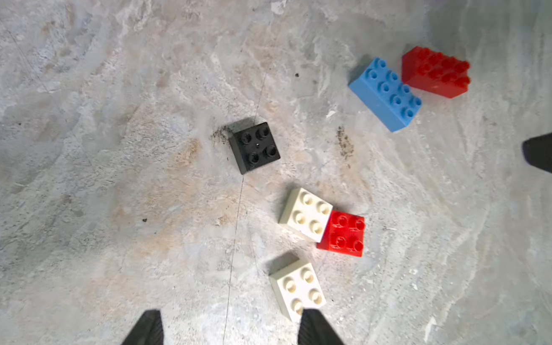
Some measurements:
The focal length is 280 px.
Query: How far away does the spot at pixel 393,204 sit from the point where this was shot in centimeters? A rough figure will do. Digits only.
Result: 29
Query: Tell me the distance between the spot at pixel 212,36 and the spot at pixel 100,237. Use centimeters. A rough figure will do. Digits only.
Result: 19
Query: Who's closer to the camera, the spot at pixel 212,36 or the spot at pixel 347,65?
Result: spot at pixel 212,36
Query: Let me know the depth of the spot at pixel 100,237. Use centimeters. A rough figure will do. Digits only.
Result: 20
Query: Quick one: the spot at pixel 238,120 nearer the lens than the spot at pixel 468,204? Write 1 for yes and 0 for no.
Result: 1
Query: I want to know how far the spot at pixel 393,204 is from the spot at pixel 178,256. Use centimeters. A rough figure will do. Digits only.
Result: 20
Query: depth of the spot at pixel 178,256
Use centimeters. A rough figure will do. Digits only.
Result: 22
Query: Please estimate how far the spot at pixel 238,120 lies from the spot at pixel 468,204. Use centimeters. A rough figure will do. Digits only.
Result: 25
